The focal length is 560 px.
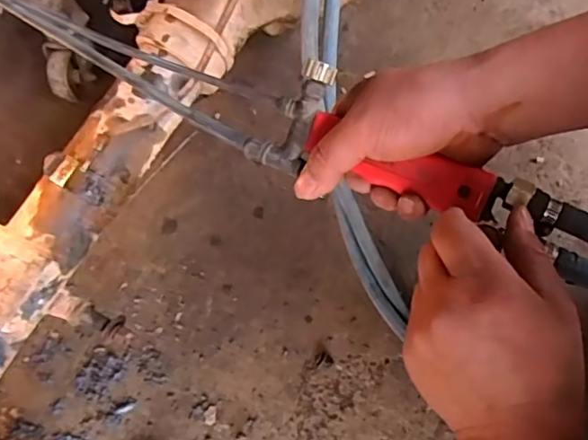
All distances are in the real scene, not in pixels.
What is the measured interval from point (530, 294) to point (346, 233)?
415mm

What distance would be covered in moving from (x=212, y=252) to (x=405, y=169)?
0.436 metres

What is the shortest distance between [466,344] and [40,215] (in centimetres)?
45.3

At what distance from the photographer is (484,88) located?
305 millimetres

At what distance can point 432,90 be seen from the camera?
0.309 metres

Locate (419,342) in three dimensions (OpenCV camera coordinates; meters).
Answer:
(0.066, 0.065, 0.287)

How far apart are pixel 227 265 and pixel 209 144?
16.9cm

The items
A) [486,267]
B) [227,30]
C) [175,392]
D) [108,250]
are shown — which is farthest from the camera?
[108,250]

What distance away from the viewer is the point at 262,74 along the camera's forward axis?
798 millimetres

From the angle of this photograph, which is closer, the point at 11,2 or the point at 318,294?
the point at 11,2

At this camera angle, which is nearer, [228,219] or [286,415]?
[286,415]

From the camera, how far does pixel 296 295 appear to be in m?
0.708

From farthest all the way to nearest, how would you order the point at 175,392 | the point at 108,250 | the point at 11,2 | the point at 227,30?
the point at 108,250 > the point at 175,392 > the point at 227,30 > the point at 11,2

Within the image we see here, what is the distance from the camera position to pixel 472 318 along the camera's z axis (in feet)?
0.862

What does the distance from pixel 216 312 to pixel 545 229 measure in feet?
1.562

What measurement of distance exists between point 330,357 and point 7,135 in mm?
542

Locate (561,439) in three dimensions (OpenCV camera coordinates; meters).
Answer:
(0.131, 0.108, 0.258)

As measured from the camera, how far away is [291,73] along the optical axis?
796 mm

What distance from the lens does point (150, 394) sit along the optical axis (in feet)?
2.290

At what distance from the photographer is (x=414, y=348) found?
0.292m

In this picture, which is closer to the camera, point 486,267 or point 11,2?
point 486,267

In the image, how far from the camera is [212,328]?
0.711 m

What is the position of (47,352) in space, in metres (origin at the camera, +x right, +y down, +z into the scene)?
(-0.306, 0.167, 0.733)
